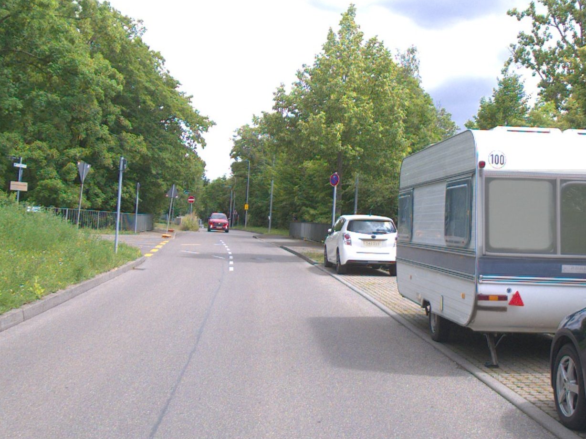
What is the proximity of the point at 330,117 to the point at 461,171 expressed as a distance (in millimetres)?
19435

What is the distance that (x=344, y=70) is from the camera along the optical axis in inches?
1083

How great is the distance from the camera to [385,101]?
27.7 m

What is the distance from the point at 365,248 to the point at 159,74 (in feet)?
105

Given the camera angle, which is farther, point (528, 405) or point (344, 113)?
point (344, 113)

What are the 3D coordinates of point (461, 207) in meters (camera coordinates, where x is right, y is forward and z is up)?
(1.94, 8.85, 0.13)

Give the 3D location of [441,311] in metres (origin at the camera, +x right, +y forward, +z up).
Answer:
(1.81, 9.39, -1.08)

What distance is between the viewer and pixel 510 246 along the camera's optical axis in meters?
7.77

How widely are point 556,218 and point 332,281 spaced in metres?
11.5

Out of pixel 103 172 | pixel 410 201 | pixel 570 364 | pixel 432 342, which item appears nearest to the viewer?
pixel 570 364

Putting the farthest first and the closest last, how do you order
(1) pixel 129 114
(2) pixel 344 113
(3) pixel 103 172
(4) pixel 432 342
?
(1) pixel 129 114 > (3) pixel 103 172 > (2) pixel 344 113 > (4) pixel 432 342

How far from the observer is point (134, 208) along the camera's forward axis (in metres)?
49.7

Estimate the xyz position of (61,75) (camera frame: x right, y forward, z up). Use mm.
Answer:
(-7658, 25762, 4575)

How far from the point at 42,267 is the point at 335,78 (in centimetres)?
1576

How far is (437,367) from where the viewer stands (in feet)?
27.1

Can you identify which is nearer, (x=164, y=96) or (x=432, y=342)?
(x=432, y=342)

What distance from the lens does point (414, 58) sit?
169 ft

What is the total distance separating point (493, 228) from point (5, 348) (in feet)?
18.4

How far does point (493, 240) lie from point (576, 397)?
2.31 metres

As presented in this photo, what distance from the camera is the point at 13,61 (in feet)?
87.5

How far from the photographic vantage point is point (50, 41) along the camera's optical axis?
88.0ft

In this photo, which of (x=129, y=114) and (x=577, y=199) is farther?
(x=129, y=114)

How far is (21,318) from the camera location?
35.6ft
